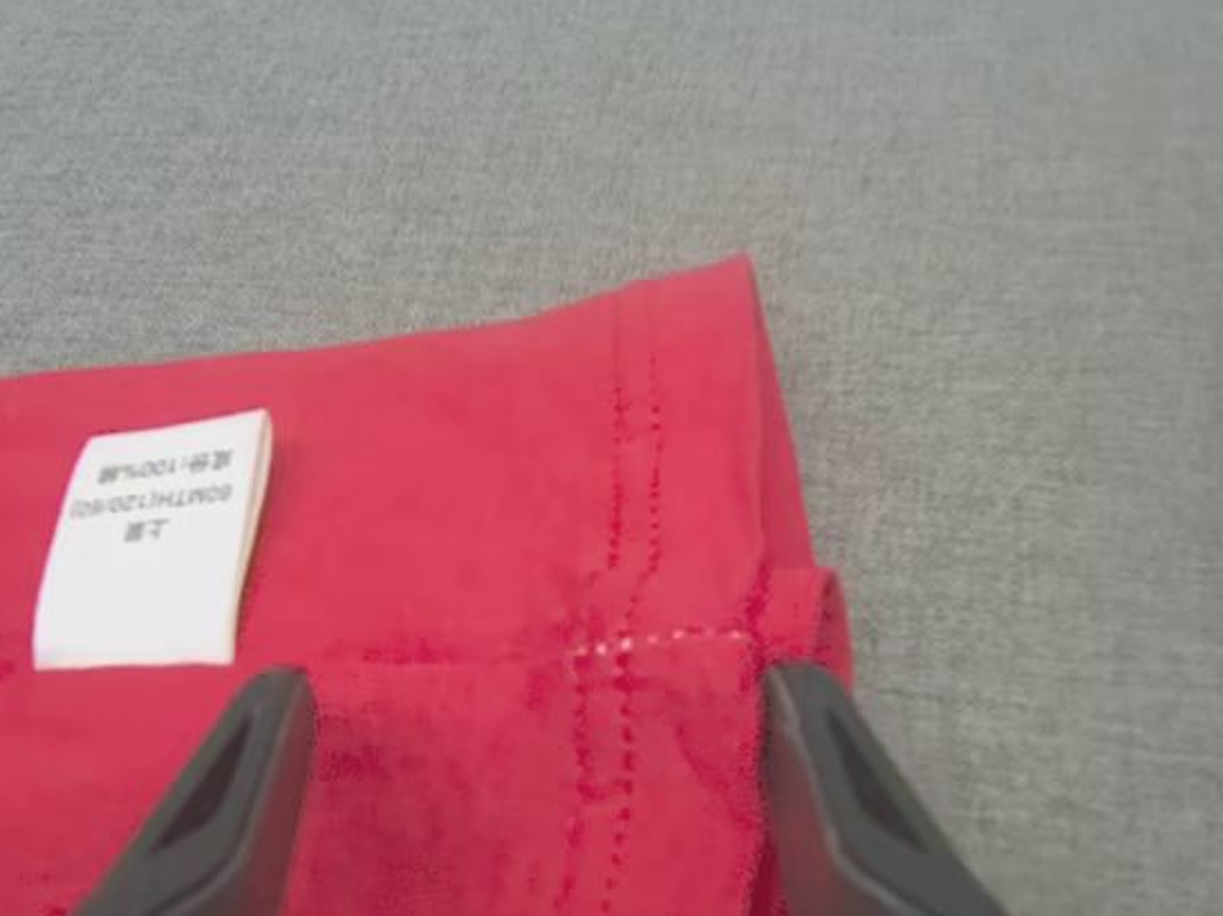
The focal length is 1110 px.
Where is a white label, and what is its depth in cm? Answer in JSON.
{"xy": [153, 540], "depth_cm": 13.4}
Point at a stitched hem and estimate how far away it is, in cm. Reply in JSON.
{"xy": [635, 648], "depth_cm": 11.3}
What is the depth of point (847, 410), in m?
0.146
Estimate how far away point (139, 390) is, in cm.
15.7
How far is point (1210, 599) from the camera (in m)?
0.123
